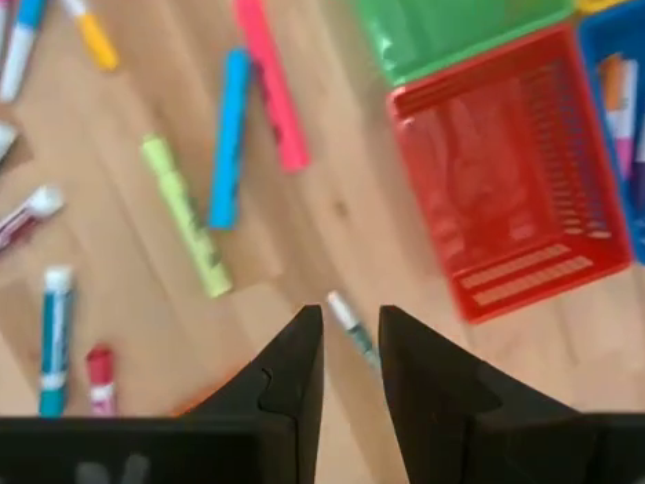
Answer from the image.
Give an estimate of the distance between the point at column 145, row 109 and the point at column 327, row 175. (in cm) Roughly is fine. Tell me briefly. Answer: Roughly 14 cm in a straight line.
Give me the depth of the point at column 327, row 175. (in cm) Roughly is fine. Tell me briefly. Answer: Roughly 32 cm.
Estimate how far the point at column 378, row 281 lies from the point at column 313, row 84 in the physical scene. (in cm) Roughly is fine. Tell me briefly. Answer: Around 15 cm.
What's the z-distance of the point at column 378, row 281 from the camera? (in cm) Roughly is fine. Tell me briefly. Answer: 34 cm from the camera.
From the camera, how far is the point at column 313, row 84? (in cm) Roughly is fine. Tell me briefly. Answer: Maybe 31 cm.
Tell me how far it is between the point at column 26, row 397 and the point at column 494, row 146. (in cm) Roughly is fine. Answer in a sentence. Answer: My estimate is 40 cm.
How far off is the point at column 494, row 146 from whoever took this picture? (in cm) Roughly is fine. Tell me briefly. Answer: Close to 32 cm.
